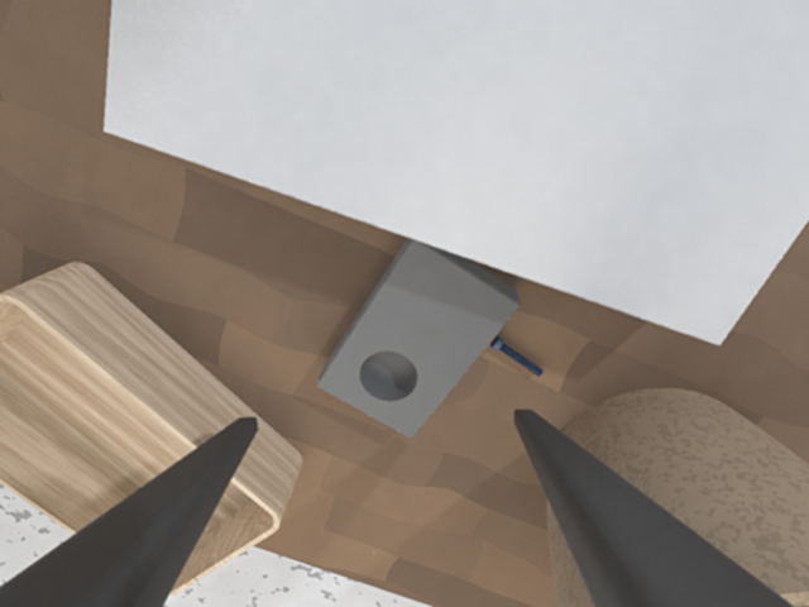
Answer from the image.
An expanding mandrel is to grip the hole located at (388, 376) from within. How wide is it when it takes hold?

1.9 centimeters

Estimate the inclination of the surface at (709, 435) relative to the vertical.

7 degrees

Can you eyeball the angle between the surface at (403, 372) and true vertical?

90 degrees

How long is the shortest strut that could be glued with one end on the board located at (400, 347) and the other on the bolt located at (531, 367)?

0.5 centimeters

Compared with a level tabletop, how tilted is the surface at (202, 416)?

90 degrees

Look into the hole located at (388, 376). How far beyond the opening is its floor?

0.8 centimeters

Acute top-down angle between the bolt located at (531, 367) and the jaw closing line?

37 degrees

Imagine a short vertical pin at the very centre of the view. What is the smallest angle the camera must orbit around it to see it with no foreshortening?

66 degrees

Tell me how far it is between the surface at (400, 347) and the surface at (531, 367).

4.6 centimeters

